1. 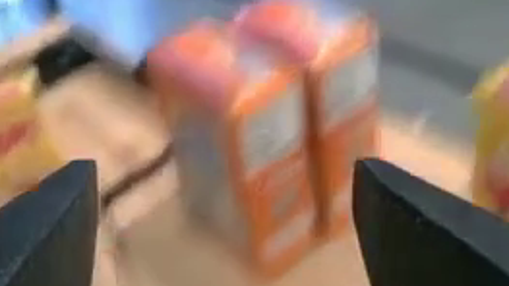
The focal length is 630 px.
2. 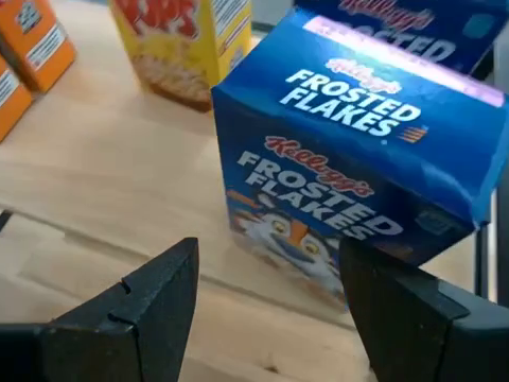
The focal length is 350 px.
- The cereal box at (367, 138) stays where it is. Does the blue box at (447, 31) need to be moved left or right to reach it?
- Left.
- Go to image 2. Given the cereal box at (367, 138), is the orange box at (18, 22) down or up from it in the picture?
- Up.
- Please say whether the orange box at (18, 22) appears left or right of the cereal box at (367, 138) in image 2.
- Left.
